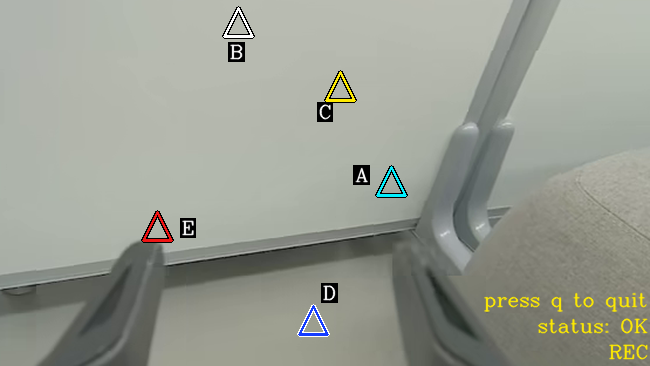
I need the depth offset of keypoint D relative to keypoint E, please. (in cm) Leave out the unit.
10.5

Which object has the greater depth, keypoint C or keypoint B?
keypoint C

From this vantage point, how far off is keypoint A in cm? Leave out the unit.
78.2

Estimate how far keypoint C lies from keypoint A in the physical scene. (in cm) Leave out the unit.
18.5

